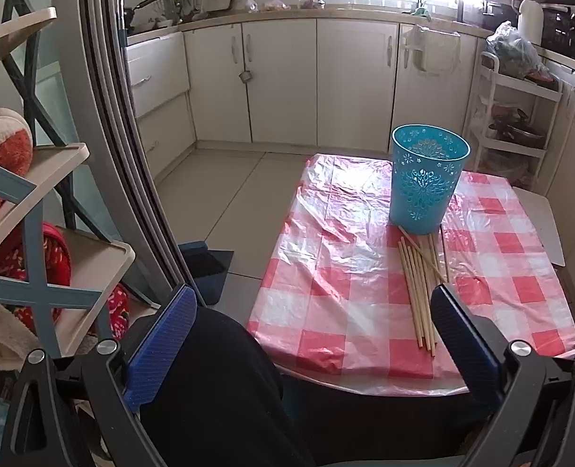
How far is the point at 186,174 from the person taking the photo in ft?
4.925

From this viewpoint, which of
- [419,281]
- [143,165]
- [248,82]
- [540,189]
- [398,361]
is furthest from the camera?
[248,82]

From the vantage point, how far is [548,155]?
863 mm

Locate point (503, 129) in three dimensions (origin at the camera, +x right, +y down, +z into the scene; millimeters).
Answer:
(900, -414, 909)

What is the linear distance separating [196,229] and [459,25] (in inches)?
57.11

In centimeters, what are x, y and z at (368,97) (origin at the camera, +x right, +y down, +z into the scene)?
(37.4, -63.9, 122.3)

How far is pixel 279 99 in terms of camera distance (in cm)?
135.5

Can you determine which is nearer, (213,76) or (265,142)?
(213,76)

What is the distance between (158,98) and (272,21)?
0.651 metres

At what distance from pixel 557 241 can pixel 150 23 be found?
2.377 m

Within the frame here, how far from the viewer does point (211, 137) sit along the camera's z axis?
1.622 m

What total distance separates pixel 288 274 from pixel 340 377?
170 millimetres

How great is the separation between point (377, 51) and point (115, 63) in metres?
1.135

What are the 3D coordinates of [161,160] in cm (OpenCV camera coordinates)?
(-66.6, -36.5, 139.6)

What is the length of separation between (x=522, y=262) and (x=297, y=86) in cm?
124.0

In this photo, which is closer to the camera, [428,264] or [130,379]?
[130,379]

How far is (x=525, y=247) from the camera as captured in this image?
0.411m

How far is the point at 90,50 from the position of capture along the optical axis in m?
0.272

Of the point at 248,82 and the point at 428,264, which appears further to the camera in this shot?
the point at 248,82

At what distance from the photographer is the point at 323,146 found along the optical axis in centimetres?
148.0

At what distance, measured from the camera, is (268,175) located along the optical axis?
1.446m

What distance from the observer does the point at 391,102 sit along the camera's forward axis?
1201mm

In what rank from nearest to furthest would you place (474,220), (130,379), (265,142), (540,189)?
(130,379) → (474,220) → (540,189) → (265,142)
